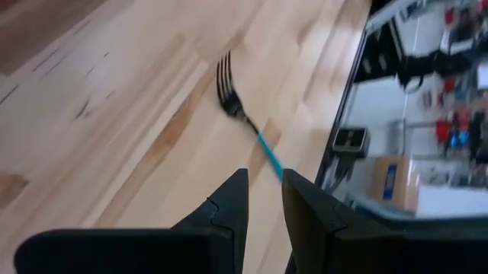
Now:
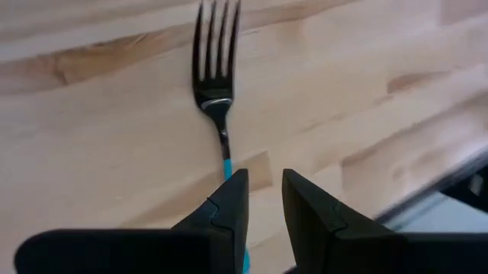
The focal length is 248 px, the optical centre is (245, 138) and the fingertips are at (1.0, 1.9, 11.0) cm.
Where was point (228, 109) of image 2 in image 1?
[242, 107]
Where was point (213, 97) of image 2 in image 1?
[233, 106]
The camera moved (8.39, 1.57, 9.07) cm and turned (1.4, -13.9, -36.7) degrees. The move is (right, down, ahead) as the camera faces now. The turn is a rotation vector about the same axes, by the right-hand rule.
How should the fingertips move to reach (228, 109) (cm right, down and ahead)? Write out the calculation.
In image 1: (242, 107)
Lens distortion: small
With the camera's turn undone = (242, 107) rotated by (-1.4, 13.9, 36.7) degrees = (317, 135)
Disparity in x = 317 - 228 = 89 px
Pixels from centre = 317 - 245 = 72 px
Depth = (focal length · move right - pixels from centre · move ahead) / disparity = (248 · 8.39 - 72 · 9.07) / 89 = (2080.72 - 653.04) / 89 = 1427.68 / 89 = 16.0 cm
Right of the camera = (x - centre x) · depth / focal length = (228 - 245) · 16.0 / 248 = -1.1 cm
Down from the camera = (y - centre y) · depth / focal length = (109 - 138) · 16.0 / 248 = -1.9 cm
From the fingertips = (right, down, depth) - fingertips = (-1.1, -1.9, 16.0) - (1.0, 1.9, 11.0) = (-2.1, -3.8, 5.0) cm
Would closing now pinch that exact spot? no
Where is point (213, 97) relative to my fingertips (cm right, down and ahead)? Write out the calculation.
In image 1: (233, 106)
Lens distortion: small
With the camera's turn undone = (233, 106) rotated by (-1.4, 13.9, 36.7) degrees = (310, 129)
Disparity in x = 310 - 213 = 97 px
Pixels from centre = 310 - 245 = 65 px
Depth = (focal length · move right - pixels from centre · move ahead) / disparity = (248 · 8.39 - 65 · 9.07) / 97 = (2080.72 - 589.55) / 97 = 1491.17 / 97 = 15.4 cm
Right of the camera = (x - centre x) · depth / focal length = (213 - 245) · 15.4 / 248 = -2.0 cm
Down from the camera = (y - centre y) · depth / focal length = (97 - 138) · 15.4 / 248 = -2.5 cm
From the fingertips = (right, down, depth) - fingertips = (-2.0, -2.5, 15.4) - (1.0, 1.9, 11.0) = (-3.0, -4.4, 4.4) cm
Would closing now pinch that exact spot? no
